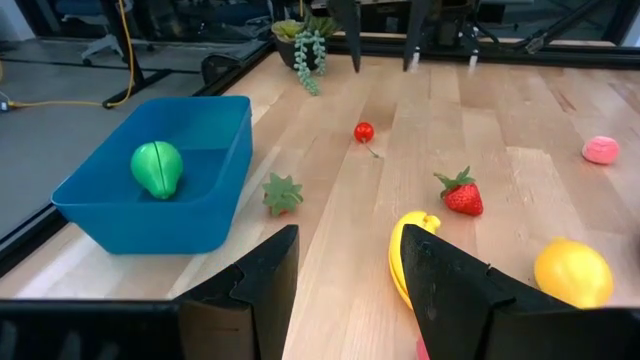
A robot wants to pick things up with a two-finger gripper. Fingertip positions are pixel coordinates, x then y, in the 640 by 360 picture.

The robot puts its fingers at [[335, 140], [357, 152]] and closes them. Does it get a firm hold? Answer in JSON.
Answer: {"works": false, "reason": "misses"}

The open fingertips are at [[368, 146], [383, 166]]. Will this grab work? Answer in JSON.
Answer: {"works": false, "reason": "misses"}

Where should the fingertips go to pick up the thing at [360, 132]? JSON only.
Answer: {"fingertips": [[346, 136], [381, 137]]}

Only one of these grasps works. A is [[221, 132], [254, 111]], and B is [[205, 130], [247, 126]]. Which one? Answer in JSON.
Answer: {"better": "A", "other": "too_narrow"}

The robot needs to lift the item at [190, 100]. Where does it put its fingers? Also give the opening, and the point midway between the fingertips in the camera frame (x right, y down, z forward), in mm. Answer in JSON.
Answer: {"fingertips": [[220, 156], [267, 155]], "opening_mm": 50, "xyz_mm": [-81, -28, 331]}

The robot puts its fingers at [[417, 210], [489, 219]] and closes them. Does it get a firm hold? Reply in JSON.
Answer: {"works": false, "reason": "slips"}

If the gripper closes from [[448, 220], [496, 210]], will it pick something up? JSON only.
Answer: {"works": false, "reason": "slips"}

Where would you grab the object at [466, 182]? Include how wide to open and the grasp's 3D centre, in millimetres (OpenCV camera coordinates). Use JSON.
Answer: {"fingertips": [[419, 195], [492, 197]], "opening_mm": 70, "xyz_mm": [130, 13, 314]}

